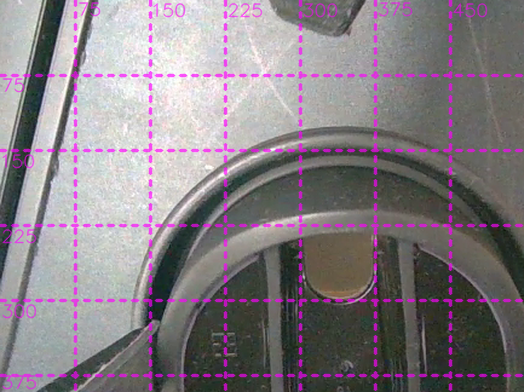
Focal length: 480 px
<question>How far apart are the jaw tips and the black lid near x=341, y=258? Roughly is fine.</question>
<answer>19 mm</answer>
